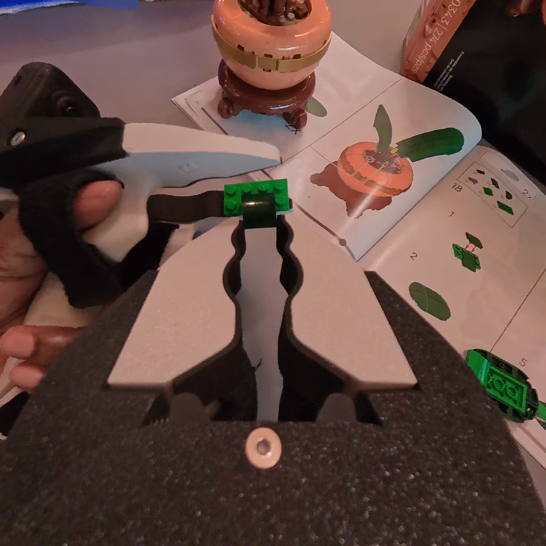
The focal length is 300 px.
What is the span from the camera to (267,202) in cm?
13.6

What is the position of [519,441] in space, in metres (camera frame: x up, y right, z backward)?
(-0.095, 0.141, -0.185)

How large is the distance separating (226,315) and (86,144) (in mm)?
79

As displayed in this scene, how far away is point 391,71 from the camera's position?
0.261m

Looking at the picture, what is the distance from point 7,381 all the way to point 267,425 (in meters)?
0.125

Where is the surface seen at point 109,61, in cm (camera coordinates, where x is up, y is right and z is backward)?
(18.4, -14.1, -23.5)

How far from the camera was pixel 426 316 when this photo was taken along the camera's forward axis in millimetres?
199

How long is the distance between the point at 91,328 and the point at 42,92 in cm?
15.8

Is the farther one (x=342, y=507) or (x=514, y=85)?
(x=514, y=85)

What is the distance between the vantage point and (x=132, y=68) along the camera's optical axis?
9.27 inches

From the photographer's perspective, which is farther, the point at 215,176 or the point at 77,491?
the point at 215,176

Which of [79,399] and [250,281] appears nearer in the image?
[79,399]

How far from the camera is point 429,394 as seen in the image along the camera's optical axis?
0.065m

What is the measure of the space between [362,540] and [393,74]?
323mm

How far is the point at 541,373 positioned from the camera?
0.649ft

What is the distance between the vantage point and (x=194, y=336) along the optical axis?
7.4 centimetres

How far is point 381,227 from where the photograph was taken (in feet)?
0.679
